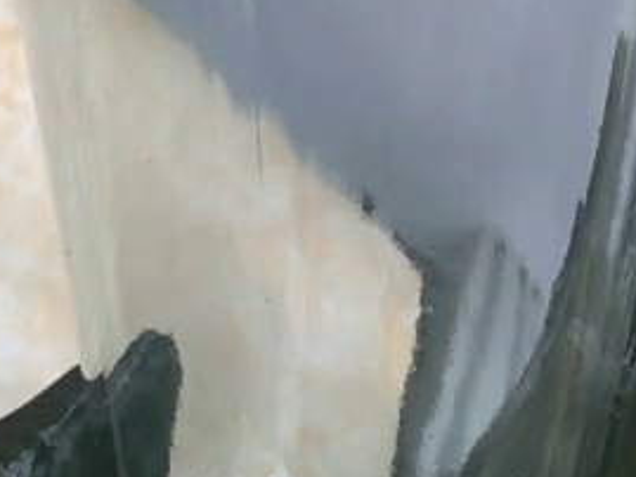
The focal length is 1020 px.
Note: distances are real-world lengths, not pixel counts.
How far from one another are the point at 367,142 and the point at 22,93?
417 millimetres

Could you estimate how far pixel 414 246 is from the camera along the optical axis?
3.91 inches

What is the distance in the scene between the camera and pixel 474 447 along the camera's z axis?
11.2cm

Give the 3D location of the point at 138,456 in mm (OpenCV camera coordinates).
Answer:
(-20, 25, 118)

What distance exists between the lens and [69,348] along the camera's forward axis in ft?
1.367

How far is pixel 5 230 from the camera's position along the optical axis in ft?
1.416

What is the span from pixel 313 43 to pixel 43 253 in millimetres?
366

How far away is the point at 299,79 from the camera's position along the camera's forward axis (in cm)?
9.1

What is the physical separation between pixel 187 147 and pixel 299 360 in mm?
25

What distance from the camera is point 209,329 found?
10.7cm

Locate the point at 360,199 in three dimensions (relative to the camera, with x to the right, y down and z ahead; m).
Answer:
(0.004, -0.004, 0.097)

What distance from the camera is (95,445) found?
109mm

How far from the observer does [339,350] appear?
4.12 inches

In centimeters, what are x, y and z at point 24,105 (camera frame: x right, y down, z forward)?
(-13.5, -6.2, 47.9)

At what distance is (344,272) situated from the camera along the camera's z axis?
0.330ft
